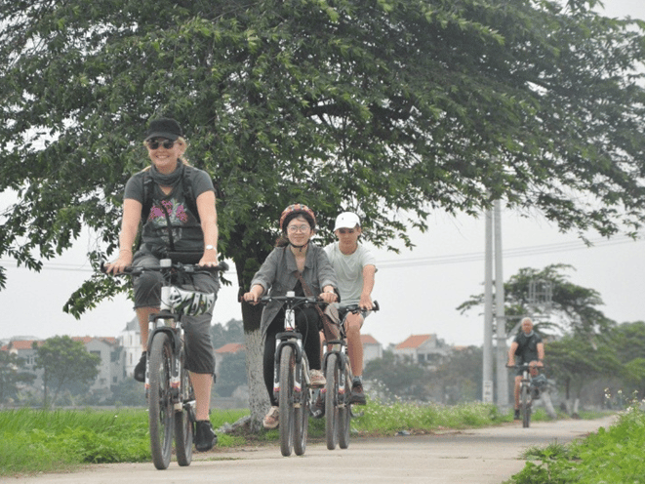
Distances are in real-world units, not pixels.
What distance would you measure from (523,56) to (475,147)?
1545 mm

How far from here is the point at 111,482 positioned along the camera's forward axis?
20.0 ft

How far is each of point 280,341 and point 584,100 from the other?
8.93 meters

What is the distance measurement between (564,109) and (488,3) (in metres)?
2.18

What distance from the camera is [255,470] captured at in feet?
22.0

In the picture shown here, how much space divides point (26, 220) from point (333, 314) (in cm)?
745

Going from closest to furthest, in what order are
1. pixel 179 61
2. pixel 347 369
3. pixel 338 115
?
1. pixel 347 369
2. pixel 179 61
3. pixel 338 115

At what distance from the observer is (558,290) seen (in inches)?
1917

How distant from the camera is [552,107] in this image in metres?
14.7

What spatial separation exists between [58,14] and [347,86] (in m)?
3.71

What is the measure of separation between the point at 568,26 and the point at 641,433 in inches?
346

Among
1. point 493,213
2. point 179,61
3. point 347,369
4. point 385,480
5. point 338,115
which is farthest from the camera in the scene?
point 493,213

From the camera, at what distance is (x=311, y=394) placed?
8327mm

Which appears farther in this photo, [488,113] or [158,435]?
[488,113]

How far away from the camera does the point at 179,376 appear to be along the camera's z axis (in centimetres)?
636

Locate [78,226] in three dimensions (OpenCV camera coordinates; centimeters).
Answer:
(-290, -18, 1299)

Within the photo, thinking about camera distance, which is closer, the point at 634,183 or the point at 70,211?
the point at 70,211

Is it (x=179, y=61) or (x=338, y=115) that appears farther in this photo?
(x=338, y=115)

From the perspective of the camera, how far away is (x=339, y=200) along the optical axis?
12.6 meters

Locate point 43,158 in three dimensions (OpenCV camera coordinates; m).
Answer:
(-3.50, -1.05, 13.72)

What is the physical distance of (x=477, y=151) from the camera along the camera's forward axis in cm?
1430

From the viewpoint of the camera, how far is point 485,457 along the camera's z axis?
8843 mm

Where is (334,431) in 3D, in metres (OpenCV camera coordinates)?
(0.09, 1.49, 8.63)
